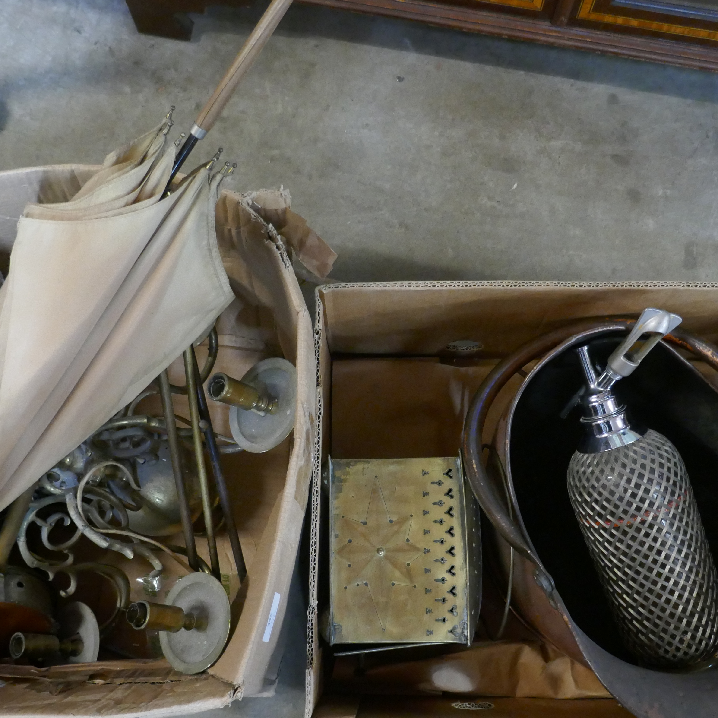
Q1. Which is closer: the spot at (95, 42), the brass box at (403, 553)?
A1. the brass box at (403, 553)

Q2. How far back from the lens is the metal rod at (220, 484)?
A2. ~75.8 cm

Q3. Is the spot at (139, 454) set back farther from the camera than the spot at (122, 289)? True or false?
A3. true

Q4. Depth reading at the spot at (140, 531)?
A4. ~78.4 cm

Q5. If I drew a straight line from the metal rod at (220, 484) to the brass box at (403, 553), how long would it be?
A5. ~17.8 cm

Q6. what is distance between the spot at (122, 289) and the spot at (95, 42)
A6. ~60.1 cm

